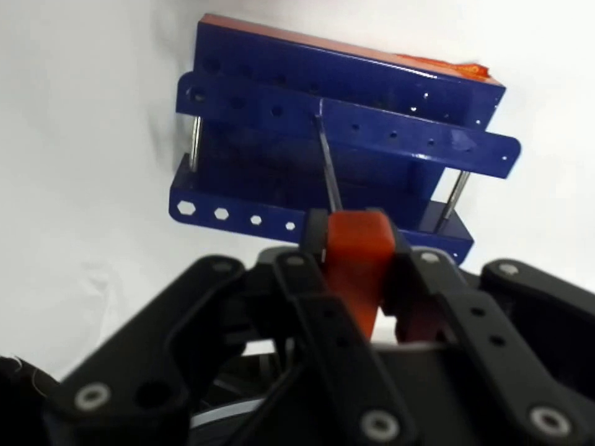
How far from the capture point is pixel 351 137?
27.6 cm

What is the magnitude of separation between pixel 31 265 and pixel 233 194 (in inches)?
9.06

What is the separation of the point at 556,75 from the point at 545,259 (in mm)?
168

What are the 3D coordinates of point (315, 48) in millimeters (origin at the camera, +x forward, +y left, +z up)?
(267, -10, 102)

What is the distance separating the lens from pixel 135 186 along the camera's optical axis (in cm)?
36.2

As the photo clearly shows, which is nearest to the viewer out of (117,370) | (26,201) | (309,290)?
(117,370)

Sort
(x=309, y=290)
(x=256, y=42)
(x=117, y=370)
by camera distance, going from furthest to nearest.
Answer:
1. (x=256, y=42)
2. (x=309, y=290)
3. (x=117, y=370)

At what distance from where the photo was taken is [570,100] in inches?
13.40

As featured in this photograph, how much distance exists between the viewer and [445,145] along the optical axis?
0.28m

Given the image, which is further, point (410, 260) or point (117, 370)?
point (410, 260)

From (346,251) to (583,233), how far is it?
355mm

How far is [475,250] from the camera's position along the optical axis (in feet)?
1.36

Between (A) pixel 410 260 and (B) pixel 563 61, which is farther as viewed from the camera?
(B) pixel 563 61

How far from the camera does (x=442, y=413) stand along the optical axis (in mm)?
80

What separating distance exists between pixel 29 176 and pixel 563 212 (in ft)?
1.44

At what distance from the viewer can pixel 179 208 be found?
287mm

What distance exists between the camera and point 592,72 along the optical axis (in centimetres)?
33.1

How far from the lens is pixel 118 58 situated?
0.31m

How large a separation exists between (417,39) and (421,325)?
25.0 centimetres

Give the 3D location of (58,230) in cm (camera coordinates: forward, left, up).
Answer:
(37.9, 20.5, -0.6)

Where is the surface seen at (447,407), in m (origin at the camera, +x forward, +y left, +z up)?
(0.082, -0.026, -0.032)

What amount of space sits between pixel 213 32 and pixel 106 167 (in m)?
0.15
